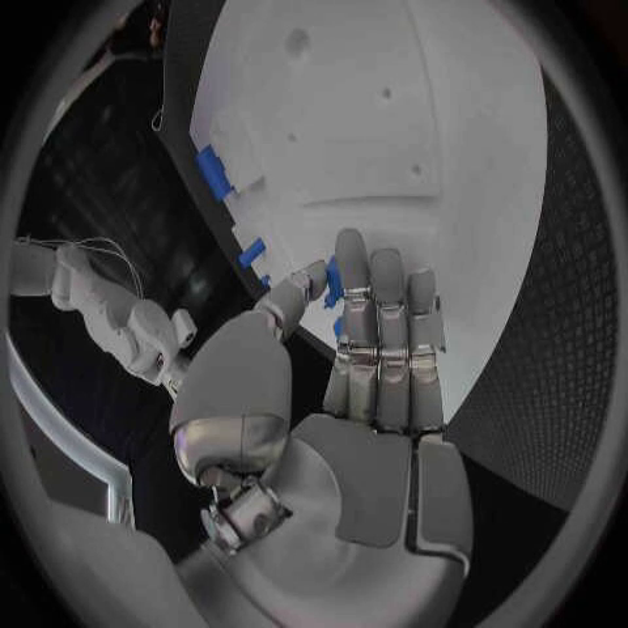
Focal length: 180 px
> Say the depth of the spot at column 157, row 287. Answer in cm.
Its depth is about 50.5cm.
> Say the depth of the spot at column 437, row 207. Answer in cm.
Its depth is about 7.4cm.
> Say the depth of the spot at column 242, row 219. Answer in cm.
Its depth is about 26.1cm.
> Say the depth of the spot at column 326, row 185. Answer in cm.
Its depth is about 11.0cm.
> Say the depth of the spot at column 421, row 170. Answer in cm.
Its depth is about 6.4cm.
